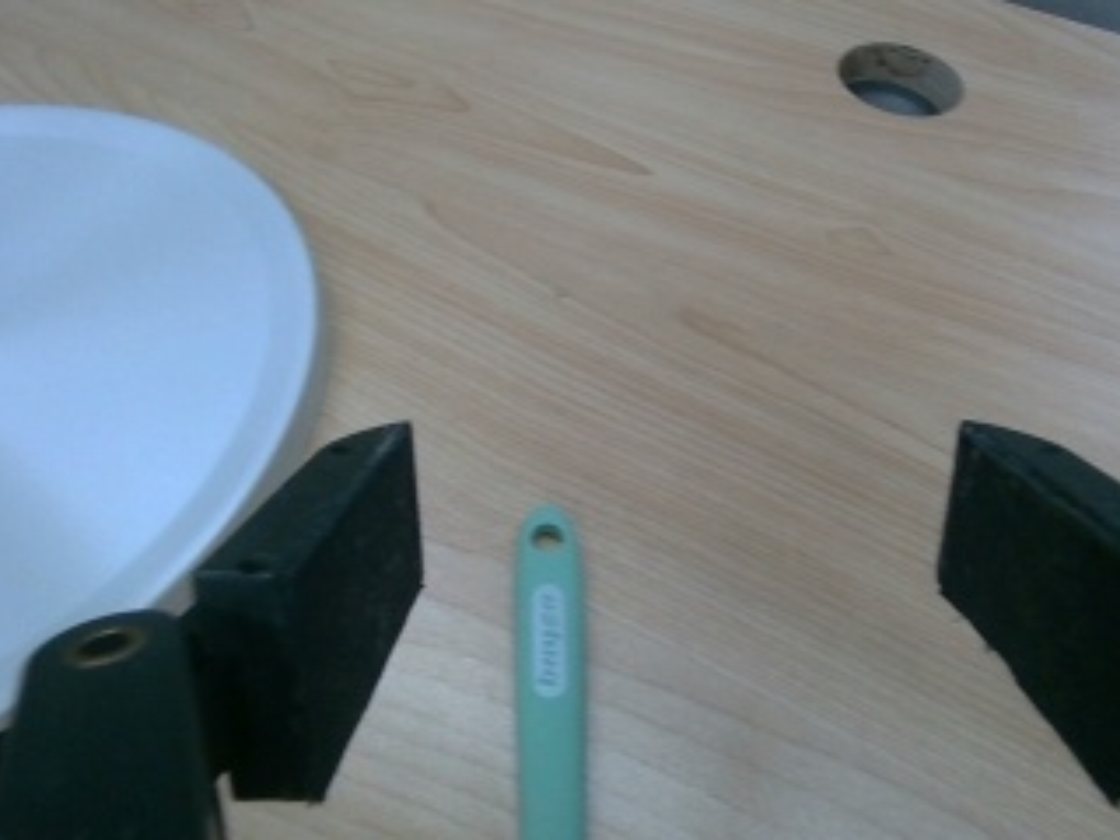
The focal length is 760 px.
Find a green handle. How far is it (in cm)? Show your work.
Position in the image: (551, 565)
Edge pixels: (520, 672), (587, 671)
Size in the image = sqrt((587 - 520)**2 + (672 - 671)**2) = 67 px
Physical size ~ 1.4 cm
Distance = focal length * physical size / size in the image = 760 * 1.4 / 67 = 15.9 cm
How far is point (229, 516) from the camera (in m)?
0.170
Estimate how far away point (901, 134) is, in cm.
27.8
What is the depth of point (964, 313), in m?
0.230
